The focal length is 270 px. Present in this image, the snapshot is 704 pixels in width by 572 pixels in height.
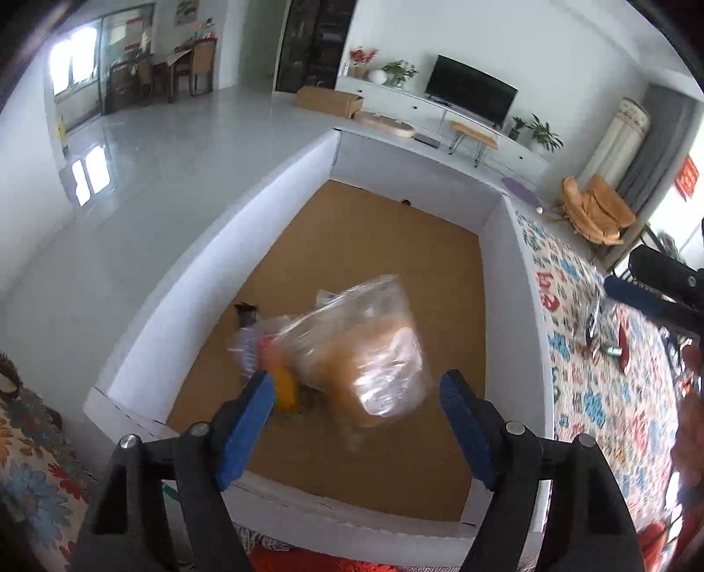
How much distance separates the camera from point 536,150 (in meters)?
2.013

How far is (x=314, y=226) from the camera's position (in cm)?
36.0

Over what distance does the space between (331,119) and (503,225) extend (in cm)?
243.6

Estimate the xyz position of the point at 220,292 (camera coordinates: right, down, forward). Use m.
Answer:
(-0.128, -0.010, 0.234)

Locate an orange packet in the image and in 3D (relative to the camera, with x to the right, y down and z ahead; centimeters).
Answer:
[286, 387], at (-5.3, 6.5, 19.7)

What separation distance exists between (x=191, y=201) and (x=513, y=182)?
2.754 meters

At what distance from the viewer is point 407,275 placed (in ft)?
1.132

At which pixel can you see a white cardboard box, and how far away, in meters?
[519, 282], 0.271 meters

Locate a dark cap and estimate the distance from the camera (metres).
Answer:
(248, 316), 0.254 metres

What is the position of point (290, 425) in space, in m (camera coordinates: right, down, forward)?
(-0.055, 0.103, 0.207)

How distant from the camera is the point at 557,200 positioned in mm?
2001

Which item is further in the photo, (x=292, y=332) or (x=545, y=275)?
(x=545, y=275)

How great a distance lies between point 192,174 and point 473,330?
1724mm

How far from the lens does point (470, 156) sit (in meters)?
2.275

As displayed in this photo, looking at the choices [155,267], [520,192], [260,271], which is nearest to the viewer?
[260,271]

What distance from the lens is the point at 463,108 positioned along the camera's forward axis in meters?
2.080

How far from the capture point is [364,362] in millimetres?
191

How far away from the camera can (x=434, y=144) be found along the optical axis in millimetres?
2222

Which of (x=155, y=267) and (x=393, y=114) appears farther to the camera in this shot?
(x=393, y=114)

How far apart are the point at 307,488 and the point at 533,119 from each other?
320.4cm
